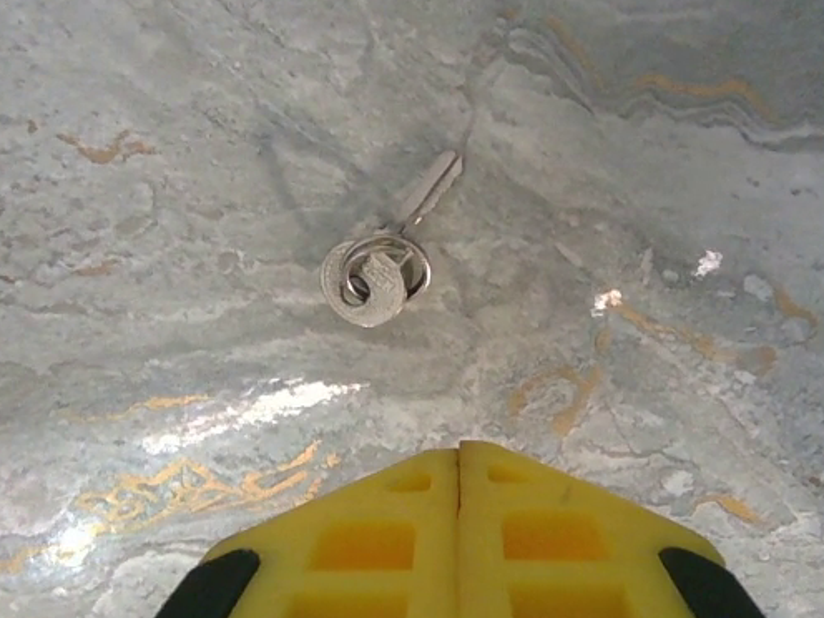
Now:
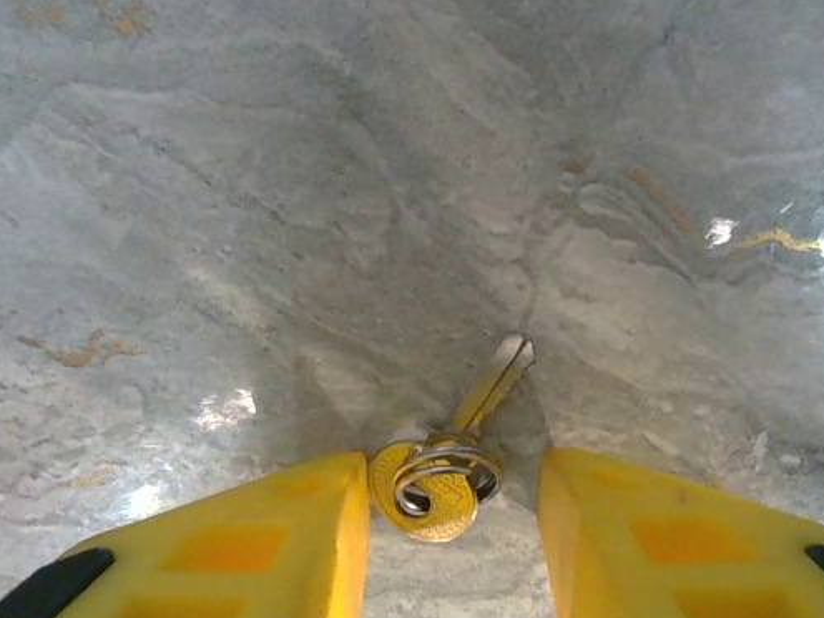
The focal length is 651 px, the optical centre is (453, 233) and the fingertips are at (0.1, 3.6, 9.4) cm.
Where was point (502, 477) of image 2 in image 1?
[438, 278]
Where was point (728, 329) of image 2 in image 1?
[620, 156]
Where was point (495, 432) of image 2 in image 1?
[436, 238]
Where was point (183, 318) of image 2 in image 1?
[195, 123]
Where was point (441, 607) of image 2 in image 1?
[385, 406]
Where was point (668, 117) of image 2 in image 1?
out of view
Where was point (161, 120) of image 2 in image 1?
out of view
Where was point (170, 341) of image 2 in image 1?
[182, 143]
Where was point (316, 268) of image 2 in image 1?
[305, 85]
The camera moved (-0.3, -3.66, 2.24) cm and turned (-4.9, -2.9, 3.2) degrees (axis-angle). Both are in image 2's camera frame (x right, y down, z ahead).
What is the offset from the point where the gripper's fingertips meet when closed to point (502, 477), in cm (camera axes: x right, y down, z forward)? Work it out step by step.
Same point in image 1: (438, 278)
Lens distortion: small
Corrected for the turn = (438, 278) rotated by (4.9, 2.9, -3.2) degrees = (472, 222)
Shift in y = 222 − 477 = -255 px
Pixels from centre = 222 − 233 = -11 px
Depth = (focal length × move down − pixels from centre × move ahead) ÷ shift = (651 × (-3.66) − (-11) × 2.24) ÷ (-255) = (-2382.66 − (-24.64)) ÷ (-255) = -2358.02 ÷ (-255) = 9.2 cm
Right of the camera = (x − centre x) × depth ÷ focal length = (502 − 453) × 9.2 ÷ 651 = 0.7 cm
Down from the camera = (y − centre y) × depth ÷ focal length = (477 − 233) × 9.2 ÷ 651 = 3.4 cm
Offset = (right, down, depth) − fingertips = (0.7, 3.4, 9.2) − (0.1, 3.6, 9.4) = (0.6, -0.2, -0.2) cm
Between the fingers? yes
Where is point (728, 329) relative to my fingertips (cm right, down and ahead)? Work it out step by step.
Same point in image 1: (620, 156)
Lens distortion: small
Corrected for the turn = (620, 156) rotated by (4.9, 2.9, -3.2) degrees = (652, 87)
Shift in y = 87 − 329 = -242 px
Pixels from centre = 87 − 233 = -146 px
Depth = (focal length × move down − pixels from centre × move ahead) ÷ shift = (651 × (-3.66) − (-146) × 2.24) ÷ (-242) = (-2382.66 − (-327.04)) ÷ (-242) = -2055.62 ÷ (-242) = 8.5 cm
Right of the camera = (x − centre x) × depth ÷ focal length = (728 − 453) × 8.5 ÷ 651 = 3.6 cm
Down from the camera = (y − centre y) × depth ÷ focal length = (329 − 233) × 8.5 ÷ 651 = 1.3 cm
Offset = (right, down, depth) − fingertips = (3.6, 1.3, 8.5) − (0.1, 3.6, 9.4) = (3.5, -2.3, -0.9) cm
Between the fingers? no
